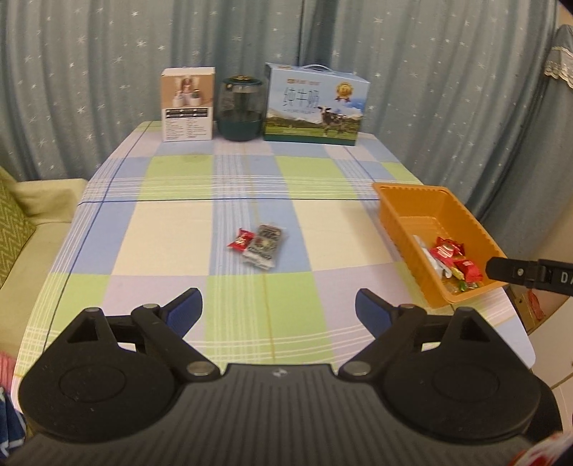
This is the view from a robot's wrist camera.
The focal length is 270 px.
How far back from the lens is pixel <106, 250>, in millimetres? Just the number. 354
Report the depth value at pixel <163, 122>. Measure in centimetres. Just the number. 60.4
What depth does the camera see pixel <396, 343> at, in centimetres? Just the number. 6.9
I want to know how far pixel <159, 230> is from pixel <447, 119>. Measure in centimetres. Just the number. 123.3
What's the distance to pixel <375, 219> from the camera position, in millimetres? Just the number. 497
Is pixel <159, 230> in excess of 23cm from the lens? yep
